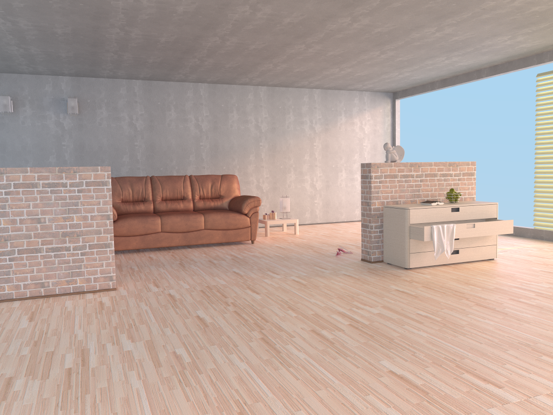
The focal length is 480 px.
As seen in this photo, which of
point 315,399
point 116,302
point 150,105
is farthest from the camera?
point 150,105

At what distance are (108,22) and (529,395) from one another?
15.1 ft

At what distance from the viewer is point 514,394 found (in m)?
2.08

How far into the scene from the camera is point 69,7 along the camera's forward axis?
13.9 ft

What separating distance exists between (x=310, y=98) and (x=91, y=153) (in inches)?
153

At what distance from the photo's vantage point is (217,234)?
251 inches

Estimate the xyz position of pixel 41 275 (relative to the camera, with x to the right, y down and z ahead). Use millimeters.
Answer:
(-1901, 553, 3879)

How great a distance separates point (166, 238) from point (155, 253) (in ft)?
0.89

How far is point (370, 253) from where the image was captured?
5069mm

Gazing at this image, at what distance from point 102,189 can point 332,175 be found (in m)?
5.55

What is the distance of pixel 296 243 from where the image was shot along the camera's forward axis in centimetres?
657

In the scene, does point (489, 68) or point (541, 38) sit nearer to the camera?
point (541, 38)

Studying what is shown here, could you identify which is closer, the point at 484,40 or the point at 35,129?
the point at 484,40

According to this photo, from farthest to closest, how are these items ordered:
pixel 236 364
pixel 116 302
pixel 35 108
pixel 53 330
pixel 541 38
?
pixel 35 108
pixel 541 38
pixel 116 302
pixel 53 330
pixel 236 364

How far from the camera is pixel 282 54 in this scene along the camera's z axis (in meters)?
6.11

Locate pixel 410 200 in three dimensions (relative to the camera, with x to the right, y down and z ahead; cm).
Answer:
(145, -8, 519)

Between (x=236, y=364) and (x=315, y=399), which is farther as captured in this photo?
(x=236, y=364)

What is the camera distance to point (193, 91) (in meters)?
7.88

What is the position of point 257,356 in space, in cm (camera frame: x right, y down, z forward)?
(-10, 80, 256)

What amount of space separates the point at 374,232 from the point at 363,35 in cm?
218

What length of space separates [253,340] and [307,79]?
579 cm

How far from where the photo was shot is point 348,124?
8999 millimetres

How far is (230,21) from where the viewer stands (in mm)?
4735
